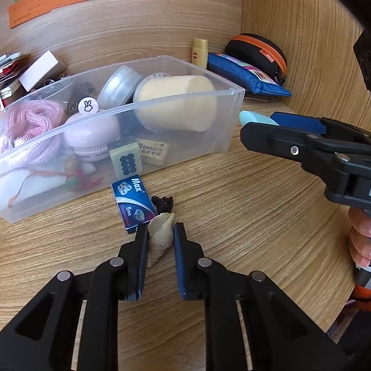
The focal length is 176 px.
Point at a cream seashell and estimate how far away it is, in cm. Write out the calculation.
Location: (159, 232)
Edge pixels: (159, 259), (161, 213)
Apparent span = √((161 − 159)² + (259 − 213)²) = 46 px
True span ≈ 3.3 cm
Distance = focal length × true span ÷ apparent span = 176 × 3.3 ÷ 46 = 12.6 cm
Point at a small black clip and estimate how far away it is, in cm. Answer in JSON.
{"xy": [163, 203], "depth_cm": 13.9}
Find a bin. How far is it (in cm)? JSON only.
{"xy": [231, 93], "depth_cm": 12.3}
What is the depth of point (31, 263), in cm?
10.7
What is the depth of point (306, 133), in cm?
6.7
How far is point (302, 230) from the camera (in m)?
0.12
